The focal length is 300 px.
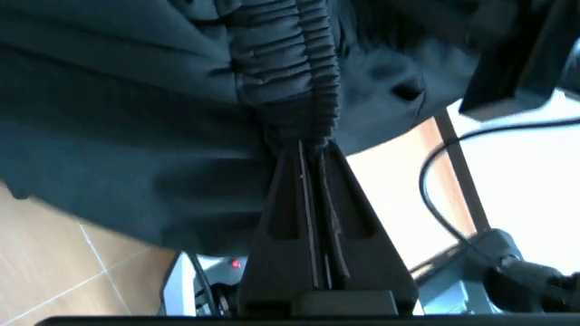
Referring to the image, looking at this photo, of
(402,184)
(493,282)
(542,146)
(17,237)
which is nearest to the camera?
(493,282)

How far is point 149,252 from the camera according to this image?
3.528 feet

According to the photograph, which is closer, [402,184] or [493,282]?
[493,282]

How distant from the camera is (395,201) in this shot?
4.818 ft

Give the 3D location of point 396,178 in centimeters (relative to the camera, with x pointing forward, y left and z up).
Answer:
(147.6, -54.3, -7.3)

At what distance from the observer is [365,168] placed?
141.5cm

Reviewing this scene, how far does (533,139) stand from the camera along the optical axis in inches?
47.49

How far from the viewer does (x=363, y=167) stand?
4.635ft

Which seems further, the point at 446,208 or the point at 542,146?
the point at 446,208

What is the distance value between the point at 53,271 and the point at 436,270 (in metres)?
1.151

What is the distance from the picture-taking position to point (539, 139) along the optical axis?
1184 mm

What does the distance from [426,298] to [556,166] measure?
44.96 inches

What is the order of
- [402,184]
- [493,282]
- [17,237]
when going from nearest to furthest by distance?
[493,282] → [17,237] → [402,184]

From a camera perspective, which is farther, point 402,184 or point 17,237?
point 402,184

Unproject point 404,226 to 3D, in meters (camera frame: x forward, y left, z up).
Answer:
(1.483, -0.587, -0.315)

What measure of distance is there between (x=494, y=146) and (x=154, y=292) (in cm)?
157.1

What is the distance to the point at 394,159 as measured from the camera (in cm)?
147.6

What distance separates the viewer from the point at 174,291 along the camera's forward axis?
903 millimetres

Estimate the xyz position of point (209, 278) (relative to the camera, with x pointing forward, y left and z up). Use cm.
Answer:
(93.0, 24.7, -36.1)

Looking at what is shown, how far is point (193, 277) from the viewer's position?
923 mm

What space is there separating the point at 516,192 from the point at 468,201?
26.7cm

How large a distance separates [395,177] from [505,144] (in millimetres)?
491

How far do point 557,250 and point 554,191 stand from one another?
0.895 ft
